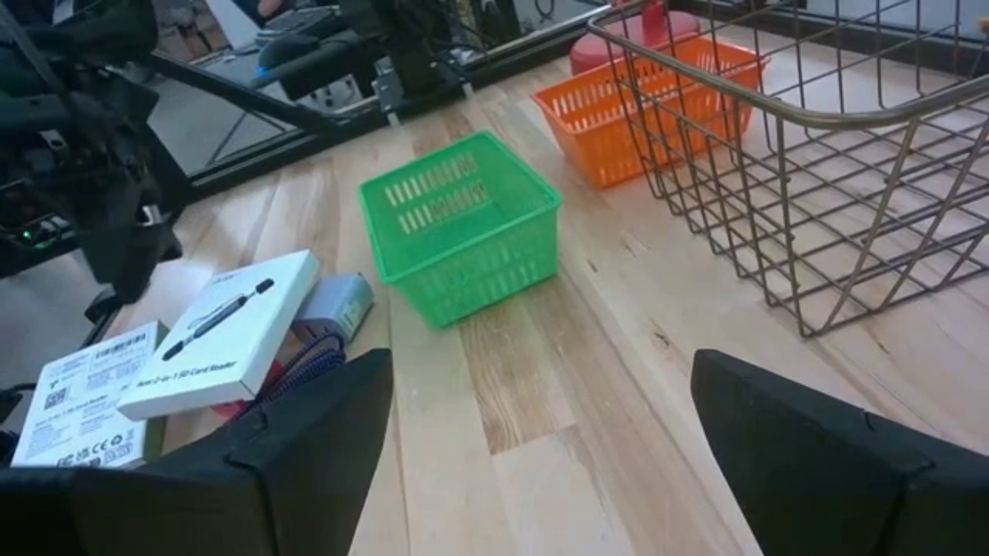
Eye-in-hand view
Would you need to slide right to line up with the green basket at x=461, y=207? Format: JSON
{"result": false}
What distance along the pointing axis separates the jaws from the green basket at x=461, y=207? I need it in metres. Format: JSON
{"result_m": 0.32}
